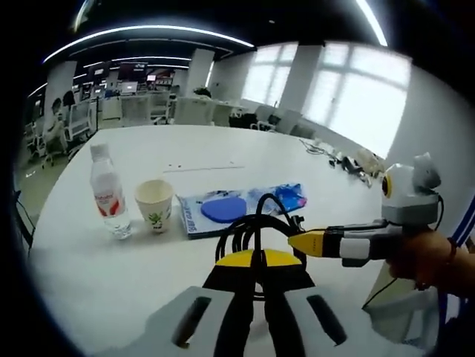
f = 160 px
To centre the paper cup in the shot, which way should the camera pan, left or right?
Left.
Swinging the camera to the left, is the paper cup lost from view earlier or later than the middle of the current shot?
Later.
